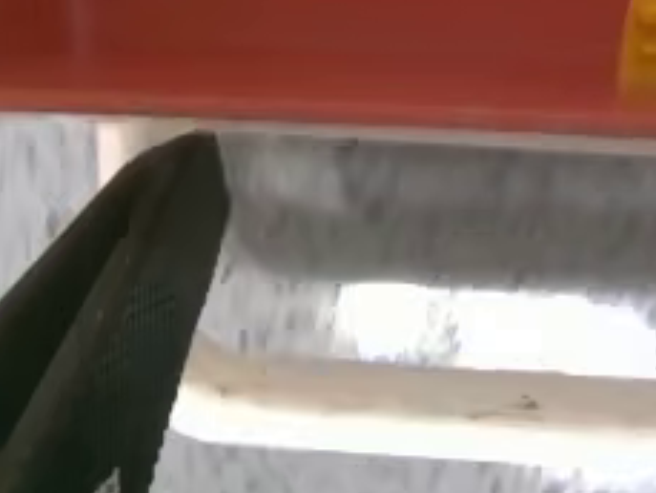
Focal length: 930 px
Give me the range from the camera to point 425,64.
14.9 cm.
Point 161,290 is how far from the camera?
10.7 cm.
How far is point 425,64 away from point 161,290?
6.4 cm.
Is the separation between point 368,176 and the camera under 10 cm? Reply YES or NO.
NO.
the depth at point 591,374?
16.8 cm.
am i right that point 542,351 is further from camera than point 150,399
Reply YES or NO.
YES.
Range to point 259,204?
17.3 cm.
